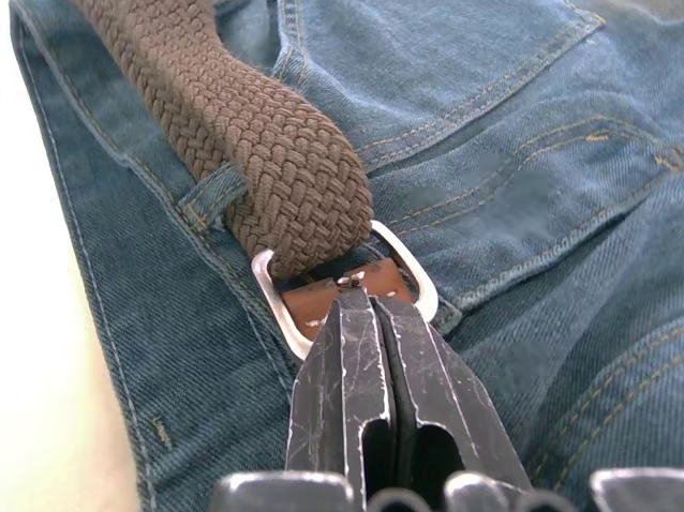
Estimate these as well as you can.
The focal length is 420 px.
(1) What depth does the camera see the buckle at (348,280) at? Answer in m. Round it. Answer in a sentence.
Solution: From the lens, the buckle at (348,280) is about 0.10 m away.
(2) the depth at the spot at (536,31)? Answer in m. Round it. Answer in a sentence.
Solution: From the look of it, the spot at (536,31) is 0.20 m from the camera.
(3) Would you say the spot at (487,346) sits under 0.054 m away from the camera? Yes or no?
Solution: No.
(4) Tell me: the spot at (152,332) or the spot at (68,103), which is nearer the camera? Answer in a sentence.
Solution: Of the spot at (152,332) and the spot at (68,103), the lower depth value goes to the spot at (152,332).
